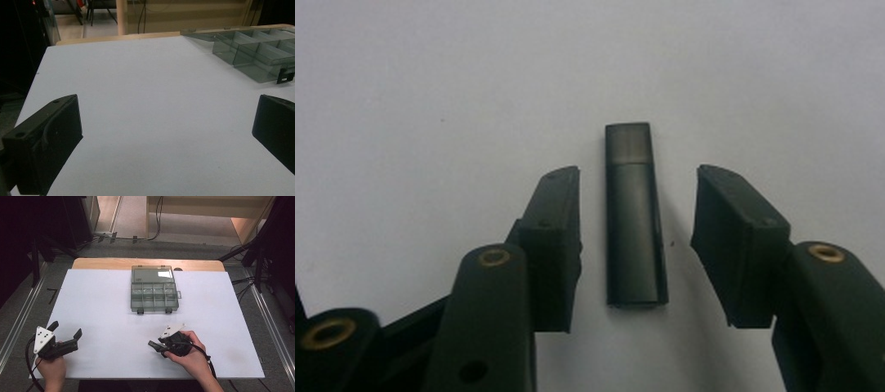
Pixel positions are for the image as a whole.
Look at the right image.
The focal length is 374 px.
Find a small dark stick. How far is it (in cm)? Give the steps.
Position in the image: (635, 212)
Opposite edges: (633, 123), (638, 304)
Size in the image = √((638 − 633)² + (304 − 123)²) = 181 px
Physical size ≈ 6.0 cm
Depth = focal length × physical size ÷ size in the image = 374 × 6.0 ÷ 181 = 12.4 cm
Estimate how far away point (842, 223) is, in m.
0.119
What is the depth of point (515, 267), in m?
0.068
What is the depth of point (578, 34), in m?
0.149
